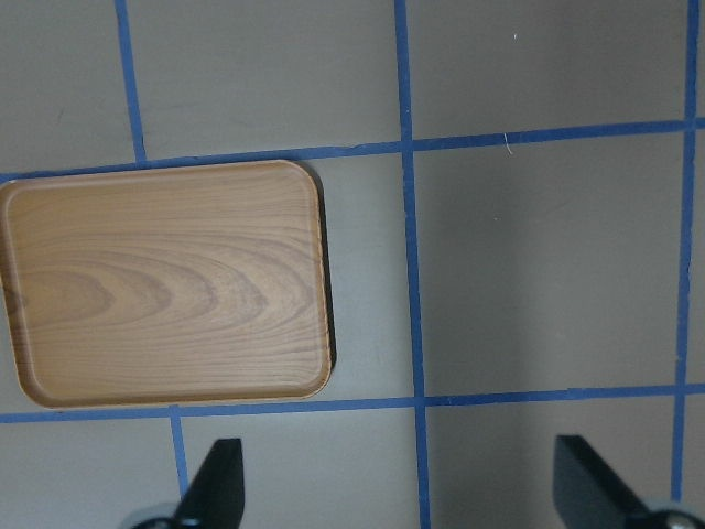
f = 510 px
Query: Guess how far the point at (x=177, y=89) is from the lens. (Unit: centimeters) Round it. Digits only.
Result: 46
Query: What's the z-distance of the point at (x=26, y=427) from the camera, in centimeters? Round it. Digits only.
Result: 52
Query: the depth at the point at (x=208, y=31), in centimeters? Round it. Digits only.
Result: 45
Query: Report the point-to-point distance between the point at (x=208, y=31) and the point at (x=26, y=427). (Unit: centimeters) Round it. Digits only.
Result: 43
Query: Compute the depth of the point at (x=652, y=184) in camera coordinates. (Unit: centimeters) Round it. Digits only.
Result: 45
